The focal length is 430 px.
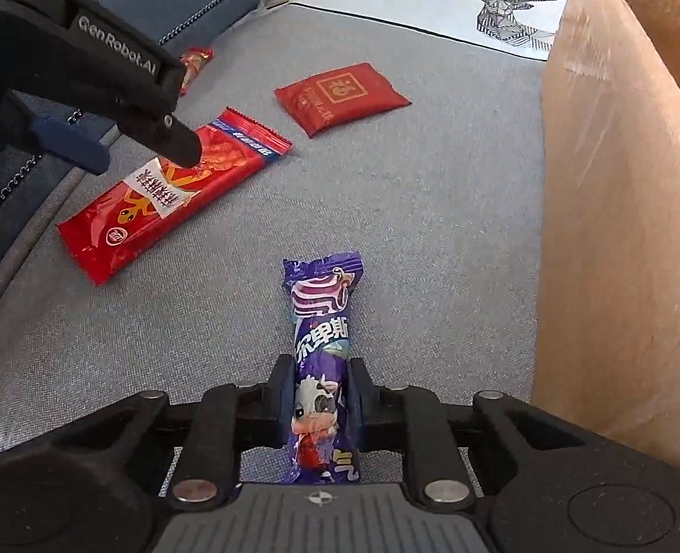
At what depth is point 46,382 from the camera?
169 millimetres

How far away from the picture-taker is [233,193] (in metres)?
0.232

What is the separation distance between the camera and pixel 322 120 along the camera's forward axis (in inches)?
10.11

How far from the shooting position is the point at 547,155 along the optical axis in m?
0.249

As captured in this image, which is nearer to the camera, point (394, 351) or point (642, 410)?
point (642, 410)

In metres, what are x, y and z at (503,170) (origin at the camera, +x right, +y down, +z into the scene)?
(0.101, -0.064, 0.243)

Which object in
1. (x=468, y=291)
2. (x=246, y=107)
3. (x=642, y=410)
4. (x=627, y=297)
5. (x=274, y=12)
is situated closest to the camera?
(x=642, y=410)

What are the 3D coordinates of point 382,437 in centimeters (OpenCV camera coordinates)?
(1.0, 3.6, 9.0)

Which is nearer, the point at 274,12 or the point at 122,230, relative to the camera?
the point at 122,230

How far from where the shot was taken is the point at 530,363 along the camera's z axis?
0.178 m

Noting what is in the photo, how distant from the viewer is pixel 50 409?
16.1 cm

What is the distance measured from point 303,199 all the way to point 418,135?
9.0 centimetres

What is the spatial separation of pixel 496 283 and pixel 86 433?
0.604 feet

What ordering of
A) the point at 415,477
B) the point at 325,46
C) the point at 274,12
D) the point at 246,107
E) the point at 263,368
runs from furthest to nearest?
the point at 274,12 > the point at 325,46 > the point at 246,107 > the point at 263,368 > the point at 415,477

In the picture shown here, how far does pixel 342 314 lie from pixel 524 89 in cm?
25.9

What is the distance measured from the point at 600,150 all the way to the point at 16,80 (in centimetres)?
22.4

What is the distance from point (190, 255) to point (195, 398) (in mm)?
77

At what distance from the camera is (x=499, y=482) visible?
0.223ft

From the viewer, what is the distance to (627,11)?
4.93 inches

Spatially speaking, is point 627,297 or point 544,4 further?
point 544,4

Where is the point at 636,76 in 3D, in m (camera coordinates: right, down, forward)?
(0.112, -0.073, 0.118)

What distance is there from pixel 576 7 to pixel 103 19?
26.9cm

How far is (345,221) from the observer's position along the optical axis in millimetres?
220
